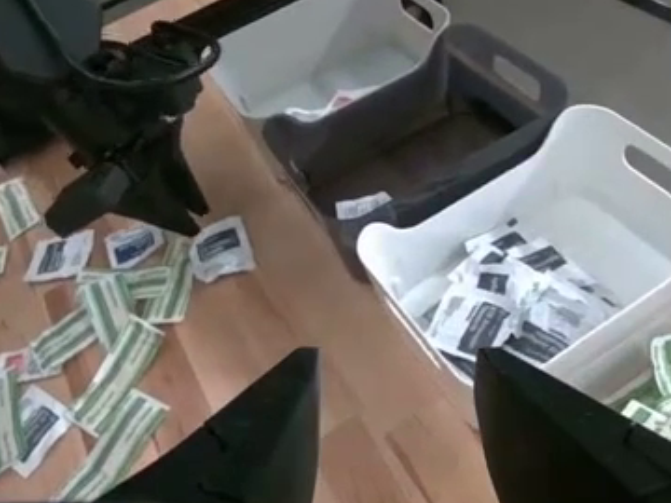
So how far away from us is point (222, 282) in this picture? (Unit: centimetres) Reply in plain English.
Point (222, 282) lies at roughly 48 cm from the camera.
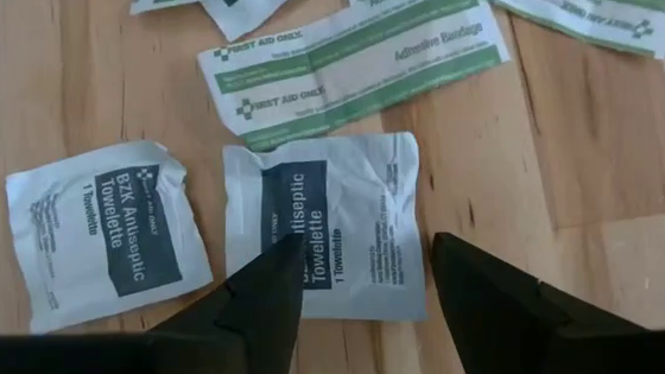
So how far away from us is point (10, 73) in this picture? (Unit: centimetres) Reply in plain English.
Point (10, 73) lies at roughly 10 cm from the camera.
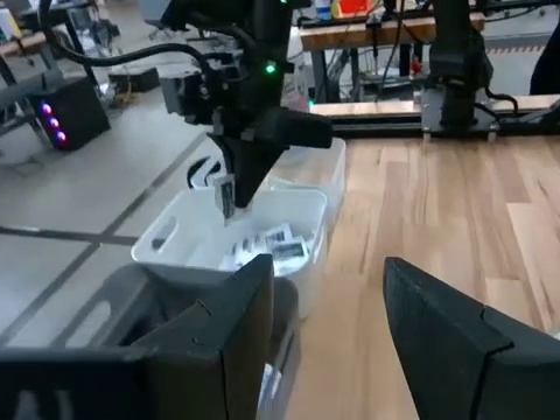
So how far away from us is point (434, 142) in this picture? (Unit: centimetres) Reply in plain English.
Point (434, 142) lies at roughly 66 cm from the camera.
